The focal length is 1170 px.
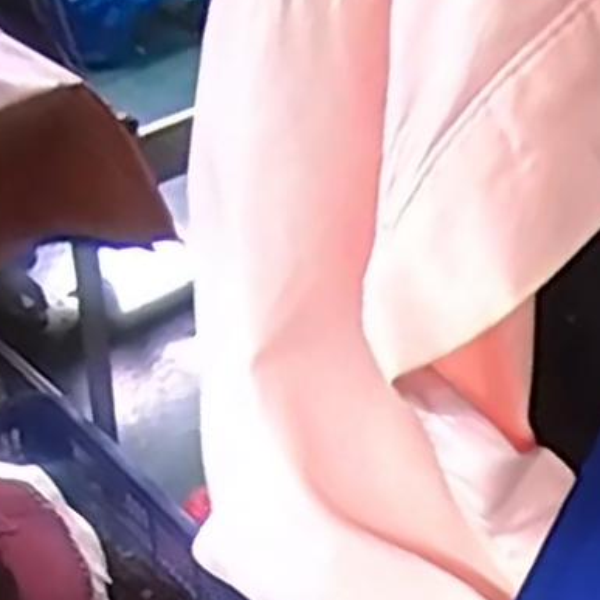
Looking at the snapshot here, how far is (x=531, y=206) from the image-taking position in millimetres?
192

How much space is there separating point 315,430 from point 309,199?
1.79 inches

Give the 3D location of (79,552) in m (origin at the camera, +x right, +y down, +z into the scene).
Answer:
(-0.125, 0.143, 0.647)

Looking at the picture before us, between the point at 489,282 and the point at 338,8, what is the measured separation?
0.228ft

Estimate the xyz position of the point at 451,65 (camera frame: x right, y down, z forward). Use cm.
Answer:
(2.4, -3.7, 20.0)

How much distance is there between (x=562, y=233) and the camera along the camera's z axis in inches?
7.55

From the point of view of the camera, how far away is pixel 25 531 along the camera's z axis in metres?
0.64

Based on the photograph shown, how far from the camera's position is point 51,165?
1.41 metres

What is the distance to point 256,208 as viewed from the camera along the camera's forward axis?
0.771 feet

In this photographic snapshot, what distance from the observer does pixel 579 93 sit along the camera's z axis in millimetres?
195

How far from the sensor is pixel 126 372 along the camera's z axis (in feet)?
7.26

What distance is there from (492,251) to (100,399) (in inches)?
66.33

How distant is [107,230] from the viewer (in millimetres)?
1468

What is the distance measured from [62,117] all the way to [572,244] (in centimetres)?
130.4

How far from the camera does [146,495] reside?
63.30 inches

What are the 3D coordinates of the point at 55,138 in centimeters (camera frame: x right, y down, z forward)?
(-29.6, -19.4, 142.6)

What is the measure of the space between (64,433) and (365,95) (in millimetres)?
1504

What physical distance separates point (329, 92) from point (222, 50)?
0.109 ft
